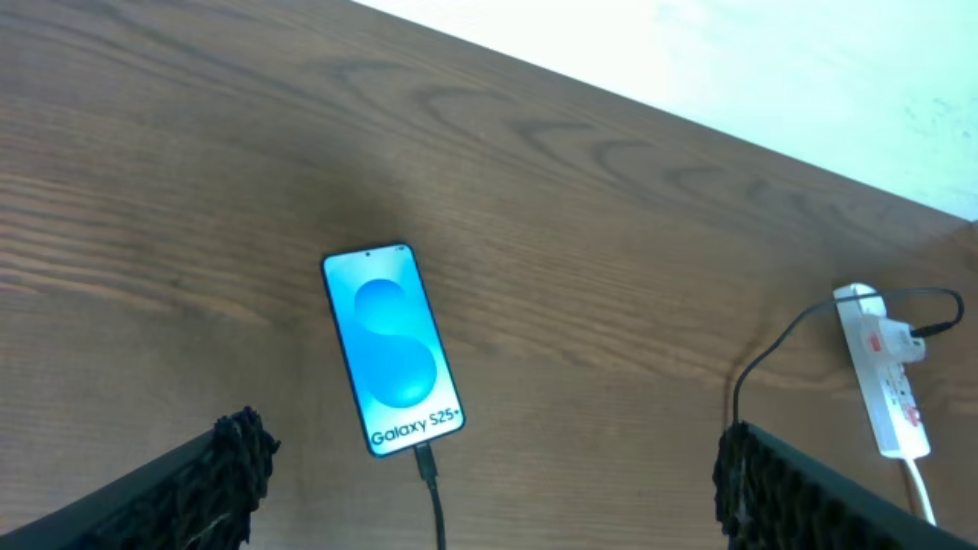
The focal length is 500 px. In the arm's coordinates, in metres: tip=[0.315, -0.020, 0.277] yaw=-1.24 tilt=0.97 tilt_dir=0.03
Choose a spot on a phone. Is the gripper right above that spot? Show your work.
Phone: pixel (402, 382)
Where the gripper would land: (325, 494)
Gap right in the image ≈ 0.043 m
Gap up in the image ≈ 0.077 m
Image right, in the arm's axes = (cos(yaw), sin(yaw)) = (cos(-1.24), sin(-1.24)) = (0.325, -0.946)
Image up, in the arm's axes = (-sin(yaw), cos(yaw)) = (0.946, 0.325)
Move = gap right * image right + gap up * image up = 0.043 * (0.325, -0.946) + 0.077 * (0.946, 0.325) = (0.087, -0.016) m
Goal = tip + move = (0.315, -0.020) + (0.087, -0.016) = (0.402, -0.036) m
Distance to move = sqrt(0.087^2 + (-0.016)^2) = 0.088 m
Lined up (within 0.02 m)? 0.088 >= 0.02, so no
